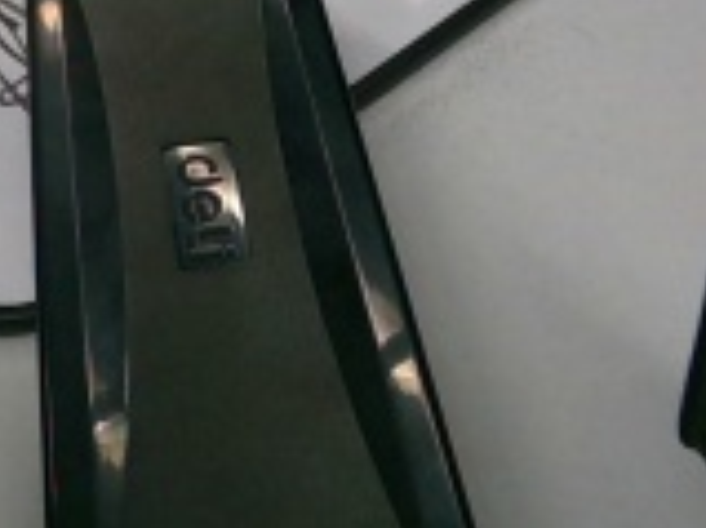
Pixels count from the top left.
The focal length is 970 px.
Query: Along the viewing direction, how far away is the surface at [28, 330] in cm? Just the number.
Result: 15.5
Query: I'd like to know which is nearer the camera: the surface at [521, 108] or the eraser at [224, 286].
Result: eraser at [224, 286]
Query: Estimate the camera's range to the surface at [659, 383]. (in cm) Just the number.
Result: 16.0
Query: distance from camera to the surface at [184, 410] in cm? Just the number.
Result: 11.9
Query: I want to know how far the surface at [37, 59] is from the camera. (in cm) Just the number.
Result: 14.7
